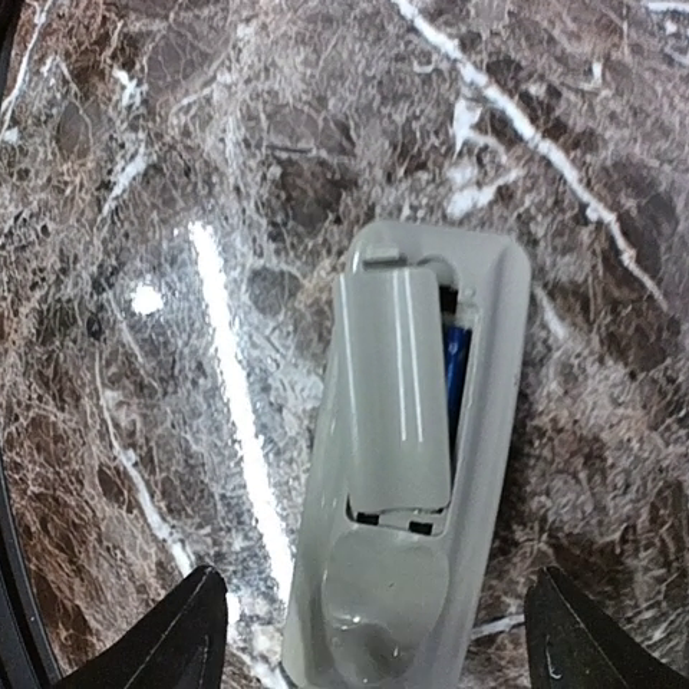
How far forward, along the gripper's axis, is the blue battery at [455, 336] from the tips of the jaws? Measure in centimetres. around 4.4 centimetres
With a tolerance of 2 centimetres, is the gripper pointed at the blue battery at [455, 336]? nope
